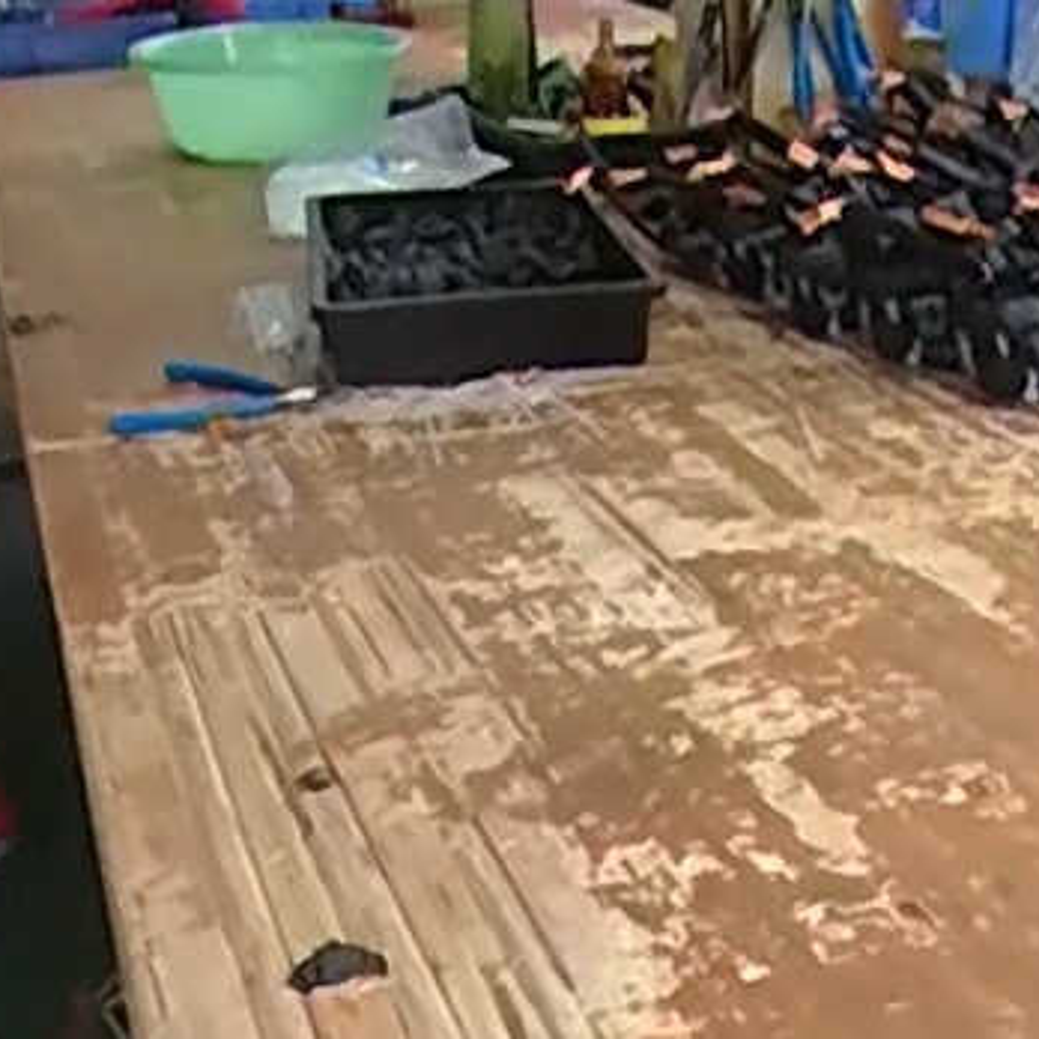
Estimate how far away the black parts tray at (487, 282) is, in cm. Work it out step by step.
Opposite edges: (309, 312), (665, 284)
Real span ≈ 28.9 cm
Span in the image = √((665 − 309)² + (312 − 284)²) = 357 px
Focal length ≈ 1700 px
Depth = focal length × real span / span in the image = 1700 × 28.9 / 357 = 137.6 cm
